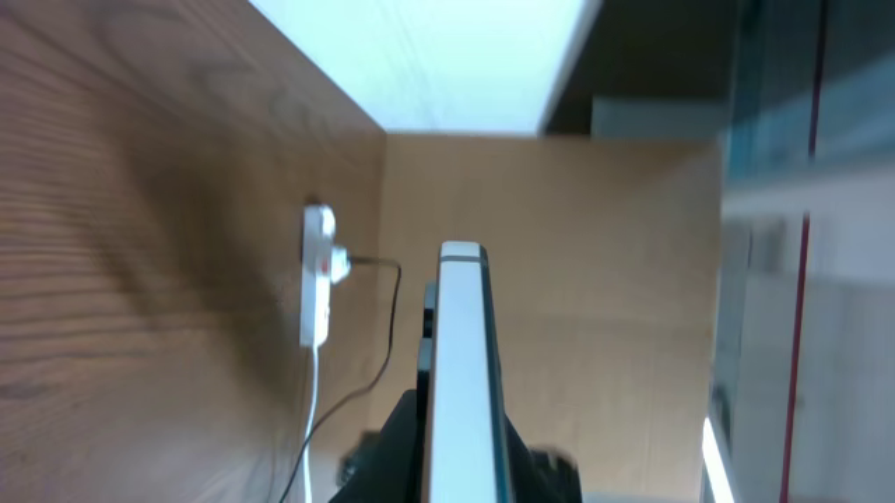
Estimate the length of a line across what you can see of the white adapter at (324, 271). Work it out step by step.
Physical size: about 21.4 cm
Edge pixels: (322, 344), (327, 206)
Size in pixels = sqrt((327 - 322)^2 + (344 - 206)^2) = 138 px
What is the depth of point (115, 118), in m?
0.326
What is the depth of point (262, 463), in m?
0.581
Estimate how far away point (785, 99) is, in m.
2.844
